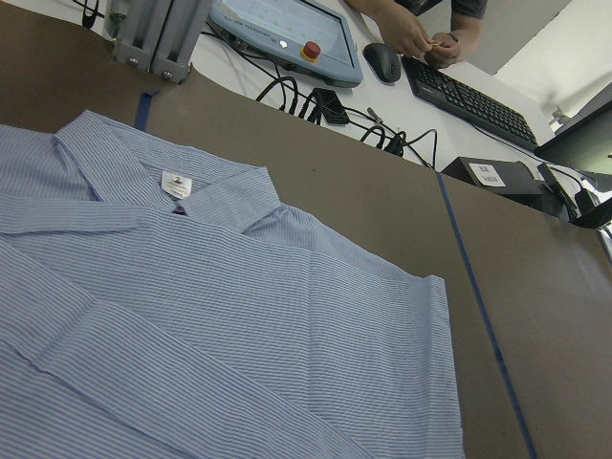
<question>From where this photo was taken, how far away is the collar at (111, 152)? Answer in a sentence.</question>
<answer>The photo places the collar at (111, 152) at a depth of 14.1 inches.</answer>
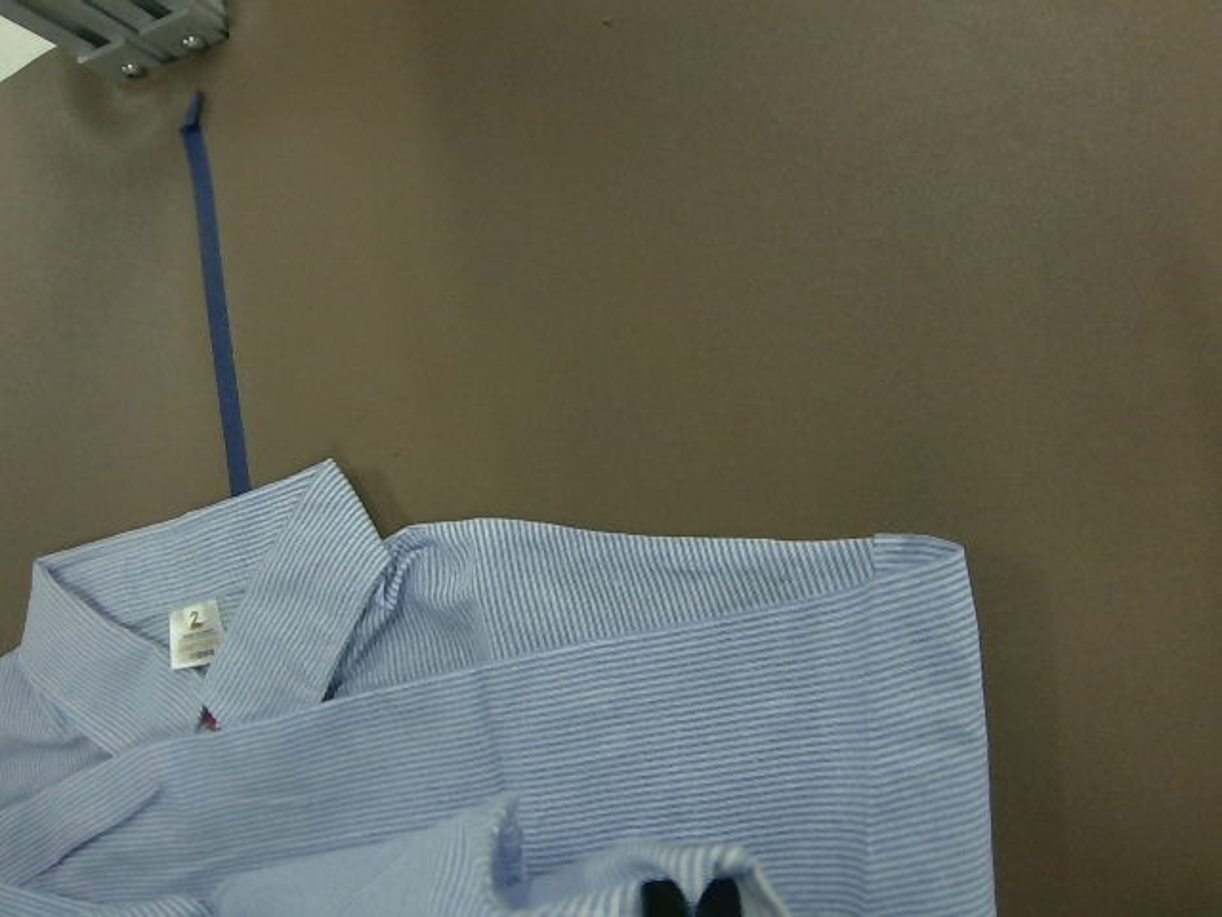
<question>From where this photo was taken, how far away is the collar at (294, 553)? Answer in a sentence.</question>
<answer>The photo places the collar at (294, 553) at a depth of 13.5 inches.</answer>
